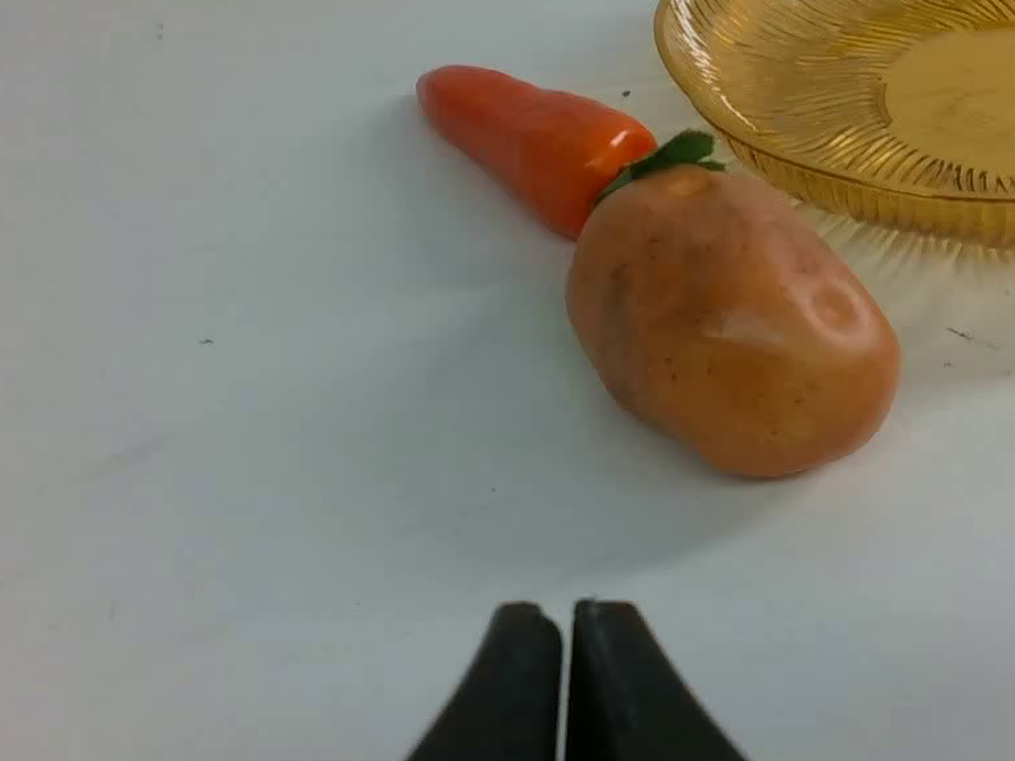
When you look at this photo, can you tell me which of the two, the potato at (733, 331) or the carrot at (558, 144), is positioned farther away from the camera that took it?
carrot
